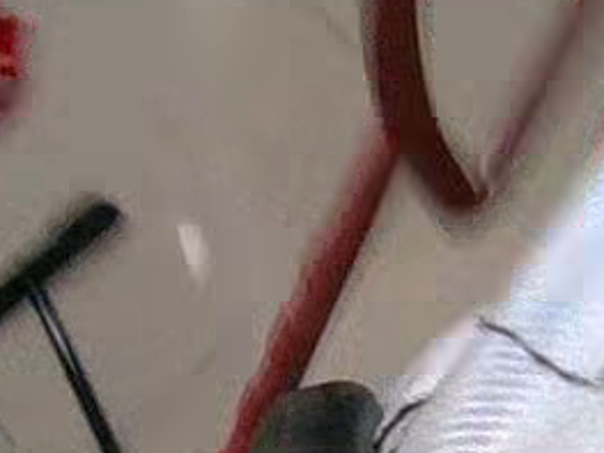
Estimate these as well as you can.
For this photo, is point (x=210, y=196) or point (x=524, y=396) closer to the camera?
Point (x=524, y=396)
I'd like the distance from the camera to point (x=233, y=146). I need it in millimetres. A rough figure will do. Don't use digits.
Nine hundred seventy millimetres
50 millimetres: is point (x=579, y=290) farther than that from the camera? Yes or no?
Yes
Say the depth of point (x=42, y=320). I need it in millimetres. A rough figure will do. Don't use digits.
Nine hundred sixty-eight millimetres
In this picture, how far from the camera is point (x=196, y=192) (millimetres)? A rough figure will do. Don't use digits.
Nine hundred sixty-five millimetres
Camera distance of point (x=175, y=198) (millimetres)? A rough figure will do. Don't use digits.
Nine hundred sixty-nine millimetres
